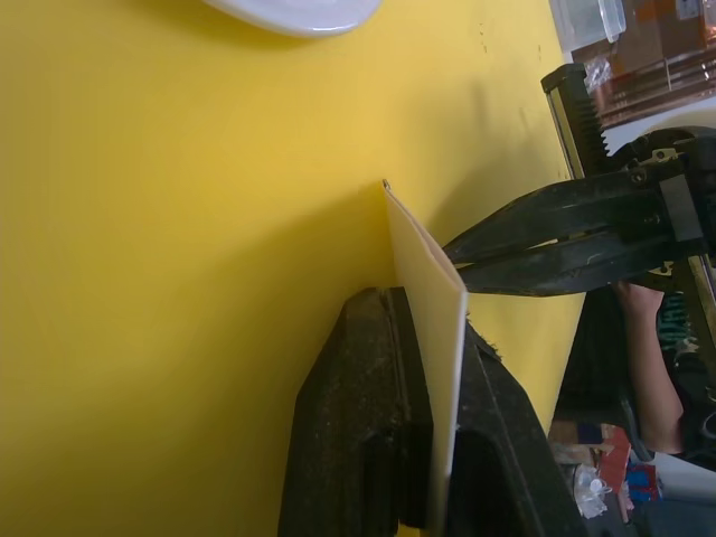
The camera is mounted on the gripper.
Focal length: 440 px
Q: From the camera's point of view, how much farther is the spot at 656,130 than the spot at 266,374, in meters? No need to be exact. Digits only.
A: 0.07
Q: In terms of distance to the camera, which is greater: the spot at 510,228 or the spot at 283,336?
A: spot at 510,228
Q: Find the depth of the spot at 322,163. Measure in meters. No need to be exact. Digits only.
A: 0.09
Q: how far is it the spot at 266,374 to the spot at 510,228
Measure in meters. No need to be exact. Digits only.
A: 0.07
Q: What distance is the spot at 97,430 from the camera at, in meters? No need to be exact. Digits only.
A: 0.06
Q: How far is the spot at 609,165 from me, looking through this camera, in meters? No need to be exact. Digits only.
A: 0.16
